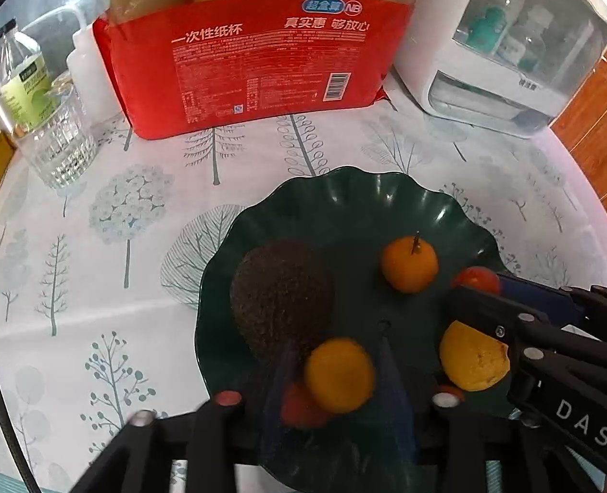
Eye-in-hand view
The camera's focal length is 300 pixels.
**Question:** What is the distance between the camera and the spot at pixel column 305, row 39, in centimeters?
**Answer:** Approx. 21.0 centimeters.

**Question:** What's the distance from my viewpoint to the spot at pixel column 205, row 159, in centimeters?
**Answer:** Approx. 26.0 centimeters.

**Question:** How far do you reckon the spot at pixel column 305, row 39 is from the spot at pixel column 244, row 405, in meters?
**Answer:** Approx. 0.261 meters.

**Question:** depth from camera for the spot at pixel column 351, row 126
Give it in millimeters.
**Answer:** Approx. 300 millimeters.

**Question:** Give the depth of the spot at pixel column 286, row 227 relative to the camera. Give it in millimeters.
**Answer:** Approx. 214 millimeters.

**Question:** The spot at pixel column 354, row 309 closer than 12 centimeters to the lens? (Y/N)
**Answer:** N.

